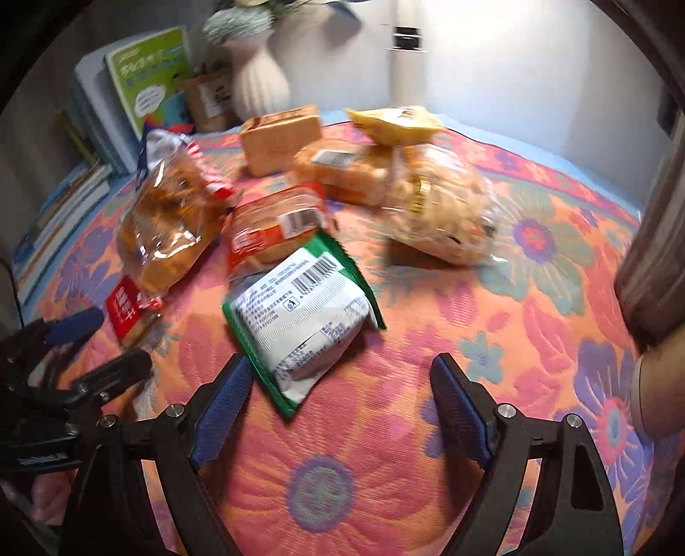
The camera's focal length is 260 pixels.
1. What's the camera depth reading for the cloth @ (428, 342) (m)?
0.122 m
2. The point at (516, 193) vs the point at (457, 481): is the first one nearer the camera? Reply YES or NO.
NO
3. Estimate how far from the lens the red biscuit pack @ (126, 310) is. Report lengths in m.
0.134 m
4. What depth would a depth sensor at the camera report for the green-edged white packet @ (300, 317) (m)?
0.112 m
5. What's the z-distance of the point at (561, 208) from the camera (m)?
0.171 m
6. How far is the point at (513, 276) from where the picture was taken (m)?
0.139 m
